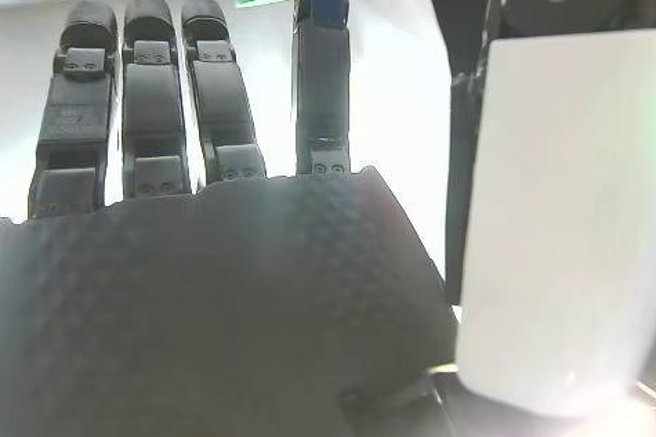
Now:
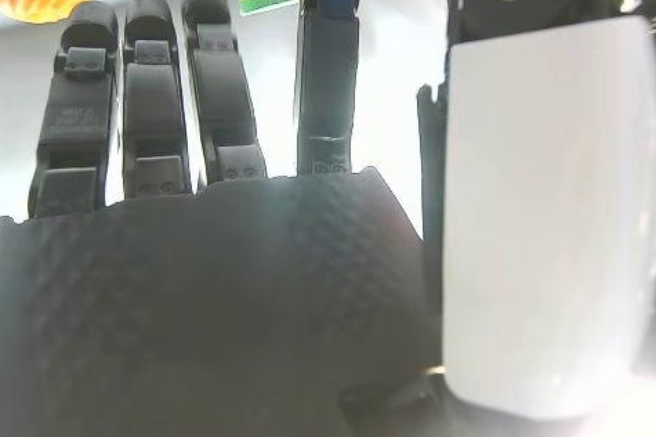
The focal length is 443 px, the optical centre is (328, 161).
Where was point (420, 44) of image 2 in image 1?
[408, 51]
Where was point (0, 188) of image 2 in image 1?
out of view
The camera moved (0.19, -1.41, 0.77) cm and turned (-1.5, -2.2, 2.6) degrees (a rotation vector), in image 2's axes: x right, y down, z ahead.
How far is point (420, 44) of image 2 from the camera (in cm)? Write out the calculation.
Same point in image 1: (408, 51)
Lens distortion: small
With the camera's turn undone = (408, 51) rotated by (1.5, 2.2, -2.6) degrees = (421, 34)
Shift in y = 34 − 44 = -10 px
Pixels from centre = 34 − 161 = -127 px
Depth = (focal length × move down − pixels from centre × move ahead) / shift = (443 × (-1.41) − (-127) × 0.77) / (-10) = (-624.63 − (-97.79)) / (-10) = -526.84 / (-10) = 52.7 cm
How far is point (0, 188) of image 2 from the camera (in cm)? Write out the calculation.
Same point in image 1: out of view, so can't triangulate
Depth by eye ≈ 32.6 cm
